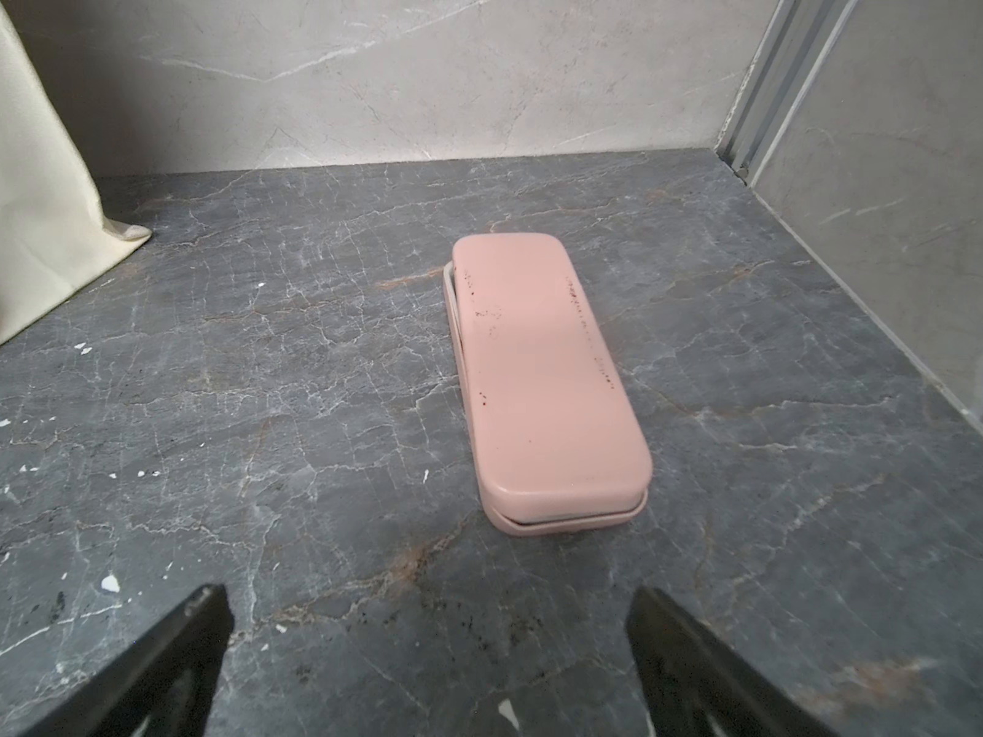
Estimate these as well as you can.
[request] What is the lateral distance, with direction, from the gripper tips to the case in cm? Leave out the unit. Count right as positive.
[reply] 4.7
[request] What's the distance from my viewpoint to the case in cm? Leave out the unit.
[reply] 19.2
